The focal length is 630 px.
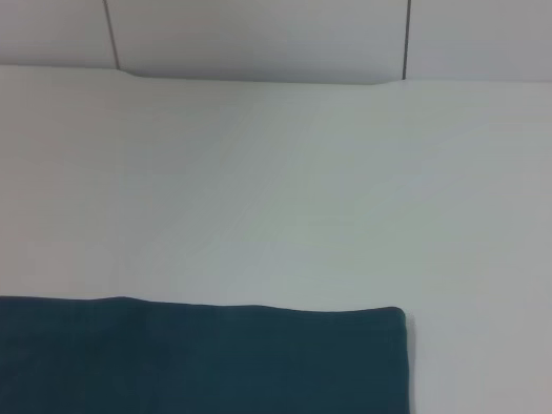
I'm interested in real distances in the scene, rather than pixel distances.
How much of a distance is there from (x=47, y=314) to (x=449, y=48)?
1.740ft

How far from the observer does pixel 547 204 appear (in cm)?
54.7

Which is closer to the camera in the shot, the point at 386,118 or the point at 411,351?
the point at 411,351

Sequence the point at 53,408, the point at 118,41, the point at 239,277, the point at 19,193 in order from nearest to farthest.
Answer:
the point at 53,408
the point at 239,277
the point at 19,193
the point at 118,41

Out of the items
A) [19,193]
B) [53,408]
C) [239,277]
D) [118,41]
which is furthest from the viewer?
[118,41]

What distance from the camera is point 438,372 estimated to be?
0.39 metres

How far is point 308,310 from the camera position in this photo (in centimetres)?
45.0

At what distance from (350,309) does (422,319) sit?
50 millimetres

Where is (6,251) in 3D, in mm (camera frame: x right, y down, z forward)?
(-222, 37, 537)

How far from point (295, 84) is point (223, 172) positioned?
9.08 inches

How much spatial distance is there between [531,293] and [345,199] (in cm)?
18.5

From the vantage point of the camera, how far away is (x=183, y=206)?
1.901ft

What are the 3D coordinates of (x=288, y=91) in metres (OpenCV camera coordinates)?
(0.016, -0.142, 0.790)

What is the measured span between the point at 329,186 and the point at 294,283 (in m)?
0.14

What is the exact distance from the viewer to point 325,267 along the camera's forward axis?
0.49 meters

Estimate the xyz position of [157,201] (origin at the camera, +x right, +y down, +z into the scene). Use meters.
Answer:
(-0.109, -0.005, 0.589)

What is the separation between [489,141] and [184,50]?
0.40 metres

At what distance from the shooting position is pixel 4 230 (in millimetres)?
564

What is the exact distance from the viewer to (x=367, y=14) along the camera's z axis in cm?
74.0

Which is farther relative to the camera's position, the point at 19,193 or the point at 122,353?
the point at 19,193

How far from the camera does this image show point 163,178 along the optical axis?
0.62 metres

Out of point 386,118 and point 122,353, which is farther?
point 386,118

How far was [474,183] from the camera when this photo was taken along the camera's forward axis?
1.912ft
